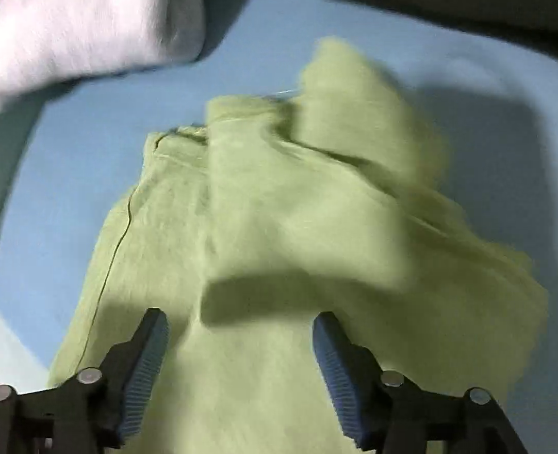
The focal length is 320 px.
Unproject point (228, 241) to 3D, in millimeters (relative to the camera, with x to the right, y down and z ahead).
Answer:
(-25, 7, 156)

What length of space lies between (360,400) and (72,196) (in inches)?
9.67

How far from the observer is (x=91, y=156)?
0.22 metres

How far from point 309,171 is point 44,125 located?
0.28 m

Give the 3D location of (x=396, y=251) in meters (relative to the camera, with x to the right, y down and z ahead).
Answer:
(0.053, 0.011, 0.135)

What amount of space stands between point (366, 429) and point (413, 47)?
0.669 ft

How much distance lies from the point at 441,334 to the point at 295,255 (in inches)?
3.21

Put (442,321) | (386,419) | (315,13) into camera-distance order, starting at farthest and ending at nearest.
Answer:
(315,13) → (442,321) → (386,419)

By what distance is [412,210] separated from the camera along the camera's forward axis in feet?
0.46

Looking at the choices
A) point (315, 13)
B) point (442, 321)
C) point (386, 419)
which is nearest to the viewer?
point (386, 419)

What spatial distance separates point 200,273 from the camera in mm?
161

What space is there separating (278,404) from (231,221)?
0.306 feet

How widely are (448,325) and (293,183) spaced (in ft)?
0.34

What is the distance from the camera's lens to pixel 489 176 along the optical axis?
0.15 metres

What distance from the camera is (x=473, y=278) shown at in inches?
5.35

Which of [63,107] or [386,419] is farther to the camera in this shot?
[63,107]

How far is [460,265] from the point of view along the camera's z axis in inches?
5.45

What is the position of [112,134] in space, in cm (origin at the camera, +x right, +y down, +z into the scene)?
(-12.7, -7.3, 21.5)

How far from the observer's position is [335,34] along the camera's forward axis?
18.6 cm

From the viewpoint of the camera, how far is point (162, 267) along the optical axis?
0.557 ft

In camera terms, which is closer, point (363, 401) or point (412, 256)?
point (363, 401)

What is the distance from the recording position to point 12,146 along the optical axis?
0.751ft

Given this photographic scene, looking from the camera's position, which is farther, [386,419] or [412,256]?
[412,256]
